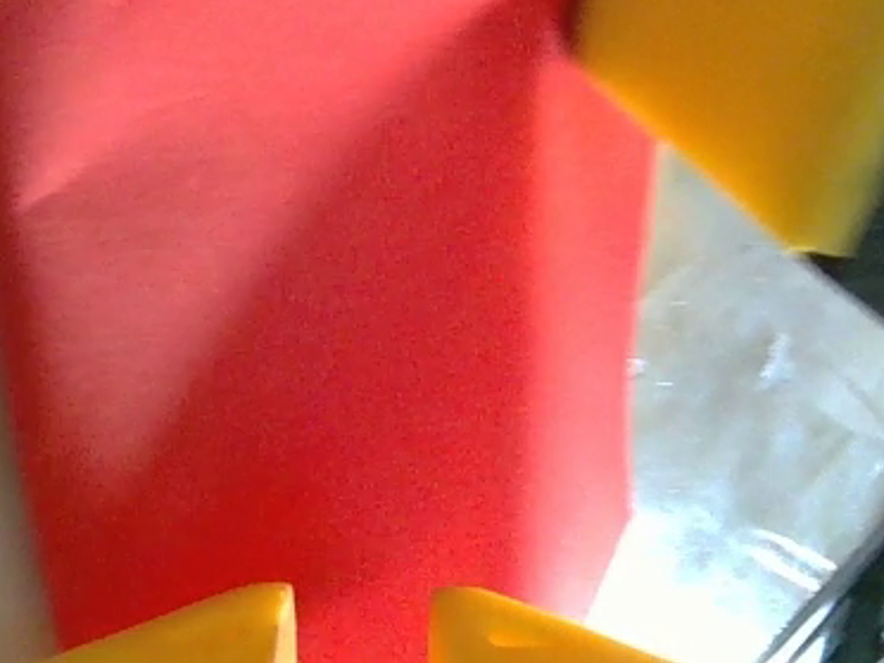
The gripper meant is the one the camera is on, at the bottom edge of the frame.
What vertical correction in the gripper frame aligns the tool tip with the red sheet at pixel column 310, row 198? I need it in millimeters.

40 up

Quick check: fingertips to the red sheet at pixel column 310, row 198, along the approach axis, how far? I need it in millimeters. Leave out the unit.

16

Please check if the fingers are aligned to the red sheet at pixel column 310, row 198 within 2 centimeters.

No.

